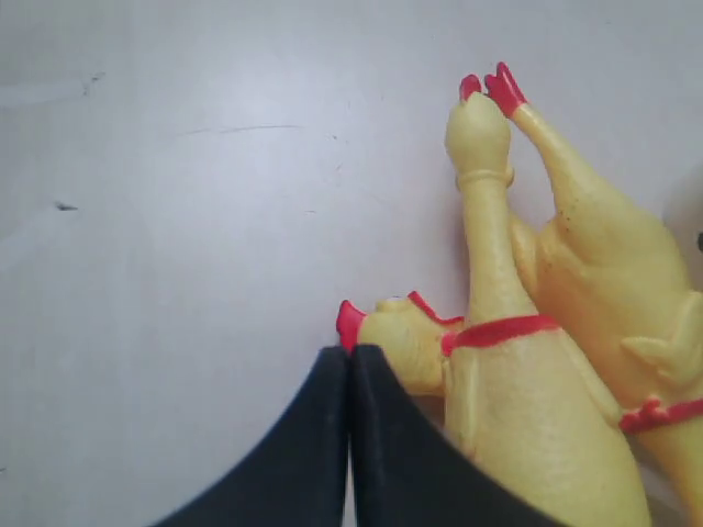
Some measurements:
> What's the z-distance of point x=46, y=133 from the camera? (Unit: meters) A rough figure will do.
0.38 m
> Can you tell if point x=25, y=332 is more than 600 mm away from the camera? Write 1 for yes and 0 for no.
0
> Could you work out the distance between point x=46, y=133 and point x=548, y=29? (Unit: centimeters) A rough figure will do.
40 cm
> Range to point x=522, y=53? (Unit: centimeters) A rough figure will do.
44 cm
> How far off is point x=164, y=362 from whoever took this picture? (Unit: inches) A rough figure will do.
13 in
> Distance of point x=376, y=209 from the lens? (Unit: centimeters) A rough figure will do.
37 cm
